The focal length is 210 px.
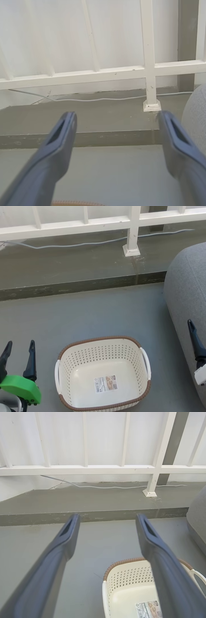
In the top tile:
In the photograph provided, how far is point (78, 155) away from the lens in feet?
2.564

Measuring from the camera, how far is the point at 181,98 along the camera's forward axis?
0.868 meters

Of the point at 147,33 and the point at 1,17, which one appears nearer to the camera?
the point at 147,33

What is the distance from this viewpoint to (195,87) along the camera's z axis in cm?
94.8

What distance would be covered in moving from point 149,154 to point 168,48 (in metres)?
0.511

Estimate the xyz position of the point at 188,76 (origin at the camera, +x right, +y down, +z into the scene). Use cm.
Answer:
(39.2, -12.3, 92.5)

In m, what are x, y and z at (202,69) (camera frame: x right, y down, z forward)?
(0.357, -0.119, 0.720)

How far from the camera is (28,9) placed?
0.699 meters

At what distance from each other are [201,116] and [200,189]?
1.203 feet

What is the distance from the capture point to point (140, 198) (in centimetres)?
59.2

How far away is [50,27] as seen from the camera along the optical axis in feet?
3.211

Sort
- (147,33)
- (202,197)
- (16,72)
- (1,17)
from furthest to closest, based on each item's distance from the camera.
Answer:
(16,72) > (1,17) > (147,33) > (202,197)

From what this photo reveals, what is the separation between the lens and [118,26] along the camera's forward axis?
929 mm

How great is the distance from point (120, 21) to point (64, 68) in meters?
0.374

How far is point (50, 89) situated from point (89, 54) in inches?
11.43

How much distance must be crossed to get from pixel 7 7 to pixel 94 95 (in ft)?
1.858

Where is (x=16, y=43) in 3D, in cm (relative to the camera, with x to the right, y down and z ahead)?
(-42.4, -29.3, 101.5)

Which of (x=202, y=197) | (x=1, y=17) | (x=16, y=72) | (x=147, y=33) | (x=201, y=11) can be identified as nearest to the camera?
(x=202, y=197)

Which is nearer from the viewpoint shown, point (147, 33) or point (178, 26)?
point (147, 33)

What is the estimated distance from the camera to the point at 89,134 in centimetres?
78.1

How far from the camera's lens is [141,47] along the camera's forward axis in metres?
0.962

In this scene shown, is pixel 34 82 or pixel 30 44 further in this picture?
pixel 30 44

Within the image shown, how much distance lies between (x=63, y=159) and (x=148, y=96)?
750mm
